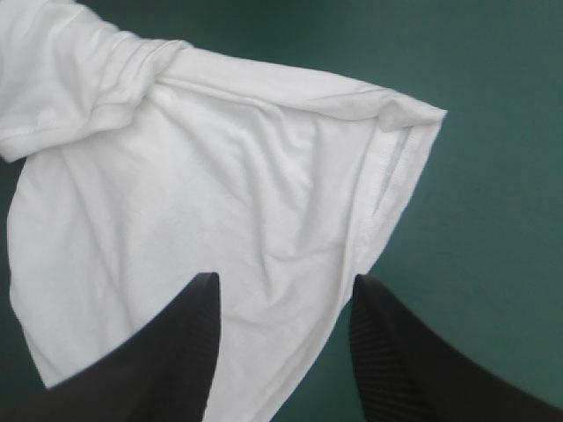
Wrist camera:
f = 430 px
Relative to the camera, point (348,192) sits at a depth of 34.6 centimetres.
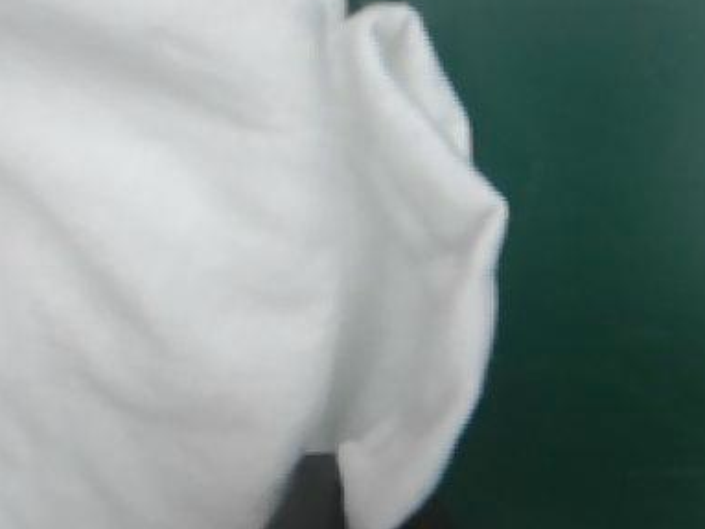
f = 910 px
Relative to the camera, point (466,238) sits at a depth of 12.3 centimetres.
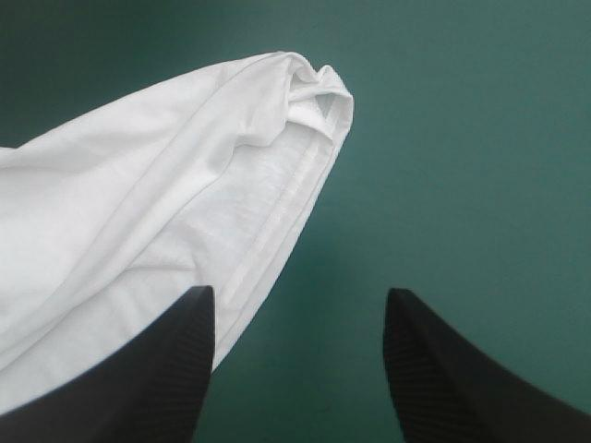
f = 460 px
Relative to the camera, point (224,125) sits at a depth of 31.3 centimetres.
